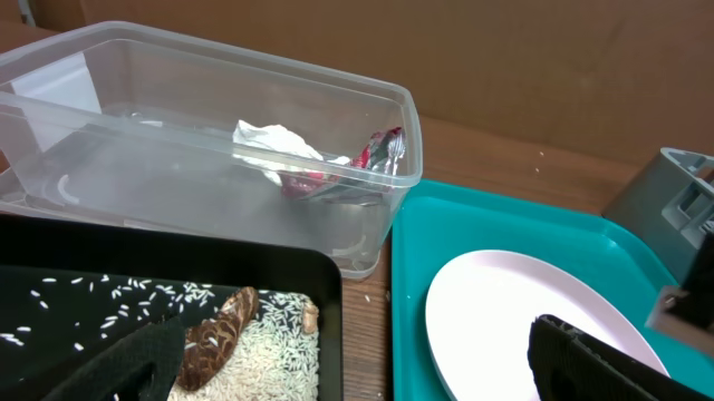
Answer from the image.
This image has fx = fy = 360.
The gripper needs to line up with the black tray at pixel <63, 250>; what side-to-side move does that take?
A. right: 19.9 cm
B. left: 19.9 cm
B.
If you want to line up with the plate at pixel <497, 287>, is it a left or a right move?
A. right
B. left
A.
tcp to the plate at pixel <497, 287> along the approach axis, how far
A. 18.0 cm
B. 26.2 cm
A.
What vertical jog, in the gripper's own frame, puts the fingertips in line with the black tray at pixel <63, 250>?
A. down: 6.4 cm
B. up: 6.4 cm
A.
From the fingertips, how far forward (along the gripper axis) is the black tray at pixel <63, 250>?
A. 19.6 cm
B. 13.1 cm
B.
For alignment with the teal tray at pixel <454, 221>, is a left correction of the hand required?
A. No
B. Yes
A.
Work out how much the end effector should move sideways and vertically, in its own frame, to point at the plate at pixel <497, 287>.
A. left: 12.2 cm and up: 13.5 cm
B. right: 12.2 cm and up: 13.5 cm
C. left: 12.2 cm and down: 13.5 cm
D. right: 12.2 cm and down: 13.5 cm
D.
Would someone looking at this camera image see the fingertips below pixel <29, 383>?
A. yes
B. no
B.
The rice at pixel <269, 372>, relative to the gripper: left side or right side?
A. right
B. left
B.
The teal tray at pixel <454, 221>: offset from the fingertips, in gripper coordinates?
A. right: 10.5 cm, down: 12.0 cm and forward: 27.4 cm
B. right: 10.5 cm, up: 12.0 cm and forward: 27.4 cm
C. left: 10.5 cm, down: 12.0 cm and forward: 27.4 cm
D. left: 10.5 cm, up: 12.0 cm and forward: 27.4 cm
A.
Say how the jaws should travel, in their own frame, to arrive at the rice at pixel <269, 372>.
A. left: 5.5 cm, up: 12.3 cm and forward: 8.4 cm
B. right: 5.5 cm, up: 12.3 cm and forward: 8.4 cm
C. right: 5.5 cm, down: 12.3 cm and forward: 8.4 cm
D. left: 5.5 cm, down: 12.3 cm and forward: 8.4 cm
D.
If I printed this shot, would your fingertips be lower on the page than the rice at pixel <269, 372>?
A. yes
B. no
B.
